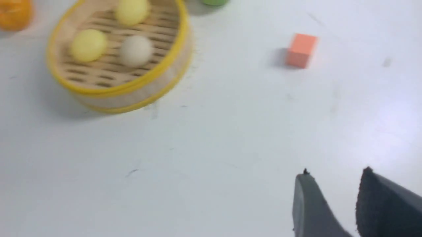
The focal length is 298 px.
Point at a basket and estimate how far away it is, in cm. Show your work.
Pixel: (131, 94)
Opposite edges: (46, 56), (191, 56)
Size in pixels = 191 - 46 = 145 px
Physical size: about 22.8 cm
Distance = focal length * physical size / size in pixels = 298 * 22.8 / 145 = 46.9 cm
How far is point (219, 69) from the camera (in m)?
0.49
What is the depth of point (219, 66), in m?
0.49
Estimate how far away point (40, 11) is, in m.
0.61
